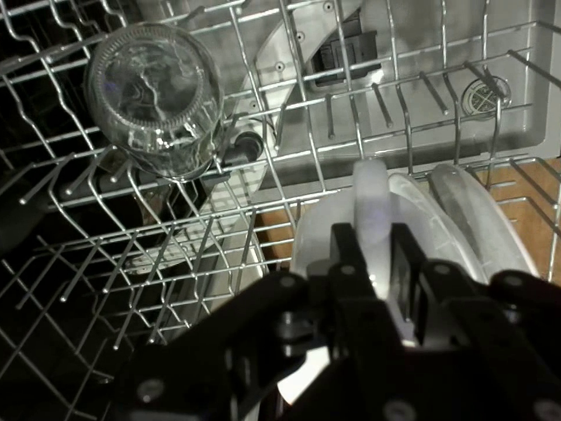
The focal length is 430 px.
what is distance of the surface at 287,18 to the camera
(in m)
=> I'd say 0.350 m.
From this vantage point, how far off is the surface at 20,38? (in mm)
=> About 351 mm.
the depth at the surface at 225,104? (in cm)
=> It's 39.9 cm away.
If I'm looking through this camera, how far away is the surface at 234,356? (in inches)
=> Looks like 3.7 in.
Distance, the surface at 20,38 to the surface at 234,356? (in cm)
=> I get 36.5 cm.
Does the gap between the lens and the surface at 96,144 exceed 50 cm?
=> nope
